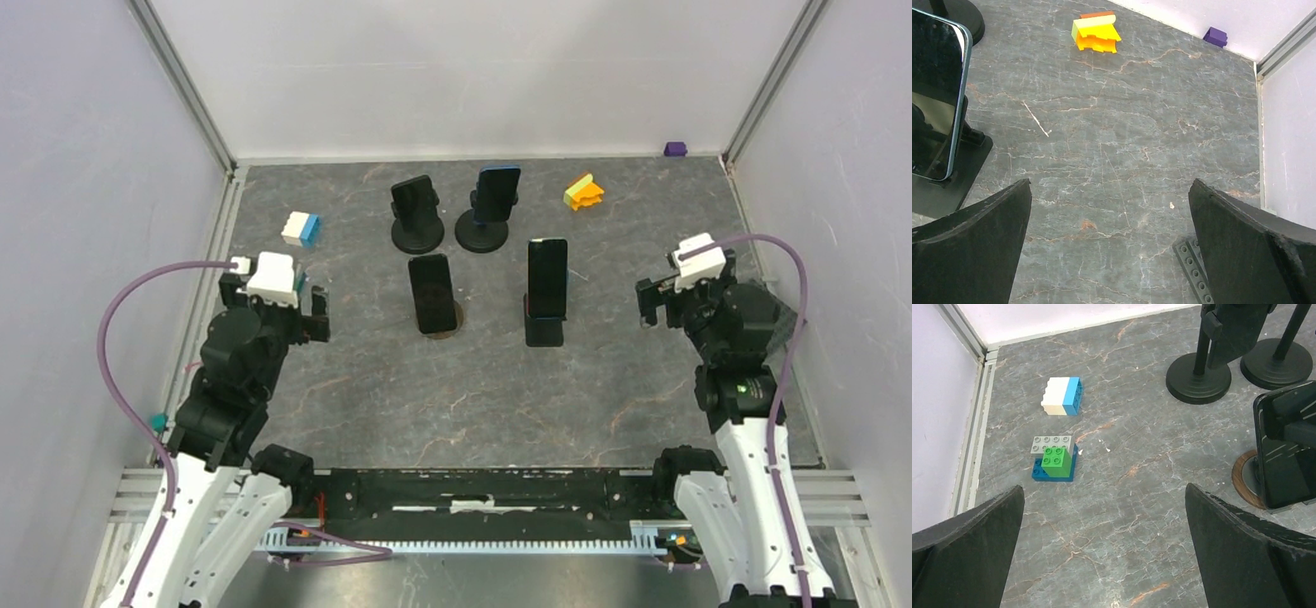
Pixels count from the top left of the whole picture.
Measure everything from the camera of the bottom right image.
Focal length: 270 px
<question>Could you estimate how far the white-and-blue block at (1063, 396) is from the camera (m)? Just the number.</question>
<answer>0.485</answer>
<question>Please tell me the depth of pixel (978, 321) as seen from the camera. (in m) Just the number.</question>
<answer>0.608</answer>
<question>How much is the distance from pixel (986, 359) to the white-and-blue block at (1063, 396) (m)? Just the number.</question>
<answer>0.289</answer>
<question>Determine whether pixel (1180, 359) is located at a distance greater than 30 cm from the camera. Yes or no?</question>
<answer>yes</answer>
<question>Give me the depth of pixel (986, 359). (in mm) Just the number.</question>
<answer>639</answer>
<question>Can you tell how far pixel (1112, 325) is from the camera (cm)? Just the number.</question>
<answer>60.3</answer>
